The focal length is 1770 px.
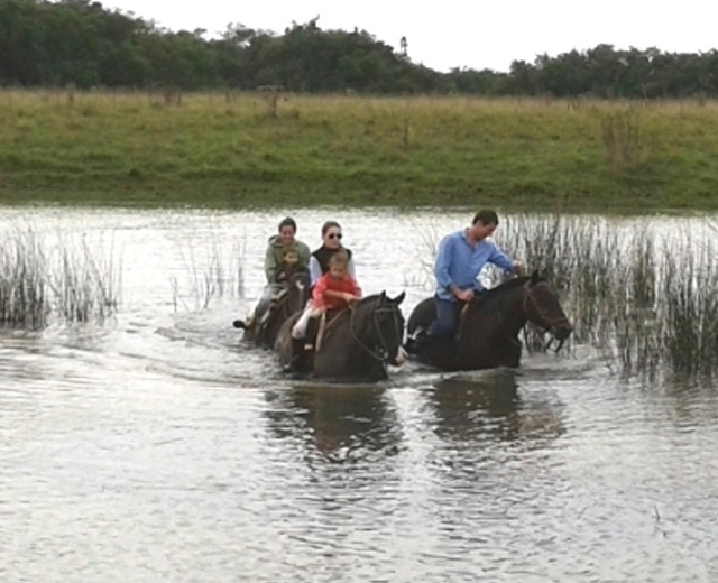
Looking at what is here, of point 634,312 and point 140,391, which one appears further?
point 634,312

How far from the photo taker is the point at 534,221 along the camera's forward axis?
22.2m

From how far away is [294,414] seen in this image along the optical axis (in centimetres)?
1418

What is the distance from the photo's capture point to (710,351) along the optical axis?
629 inches

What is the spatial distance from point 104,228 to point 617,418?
18014mm

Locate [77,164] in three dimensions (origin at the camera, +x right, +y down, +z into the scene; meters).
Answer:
(-6.14, -2.78, 38.75)

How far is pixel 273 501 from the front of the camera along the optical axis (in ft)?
35.4

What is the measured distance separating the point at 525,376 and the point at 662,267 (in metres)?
2.44

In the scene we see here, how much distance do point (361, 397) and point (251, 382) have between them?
1498 mm

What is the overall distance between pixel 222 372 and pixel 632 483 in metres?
6.42

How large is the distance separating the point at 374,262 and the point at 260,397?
11.2 meters

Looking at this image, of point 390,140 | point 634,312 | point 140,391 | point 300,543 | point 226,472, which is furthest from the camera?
point 390,140

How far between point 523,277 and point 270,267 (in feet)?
11.5

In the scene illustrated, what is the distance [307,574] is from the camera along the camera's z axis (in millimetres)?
9172

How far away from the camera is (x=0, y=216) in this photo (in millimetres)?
31500

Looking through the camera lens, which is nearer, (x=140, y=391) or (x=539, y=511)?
(x=539, y=511)

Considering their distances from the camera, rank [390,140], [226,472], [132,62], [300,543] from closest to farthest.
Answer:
1. [300,543]
2. [226,472]
3. [390,140]
4. [132,62]

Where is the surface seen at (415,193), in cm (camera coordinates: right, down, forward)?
(119, -207, 3738)

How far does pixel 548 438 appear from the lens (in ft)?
43.0

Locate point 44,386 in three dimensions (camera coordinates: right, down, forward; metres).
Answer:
(-2.76, 0.83, 15.55)

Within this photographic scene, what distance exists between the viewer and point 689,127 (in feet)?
136

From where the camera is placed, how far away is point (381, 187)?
37719 mm

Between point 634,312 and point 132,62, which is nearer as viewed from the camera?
point 634,312
